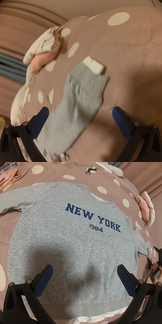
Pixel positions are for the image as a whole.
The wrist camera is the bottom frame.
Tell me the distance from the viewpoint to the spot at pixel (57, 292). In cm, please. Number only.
12.5
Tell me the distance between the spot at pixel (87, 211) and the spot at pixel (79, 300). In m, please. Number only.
0.254
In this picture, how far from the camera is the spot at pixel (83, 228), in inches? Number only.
8.2
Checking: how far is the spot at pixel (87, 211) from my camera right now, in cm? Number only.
23.9
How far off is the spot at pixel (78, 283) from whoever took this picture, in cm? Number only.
15.0
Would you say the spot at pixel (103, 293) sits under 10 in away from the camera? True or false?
True
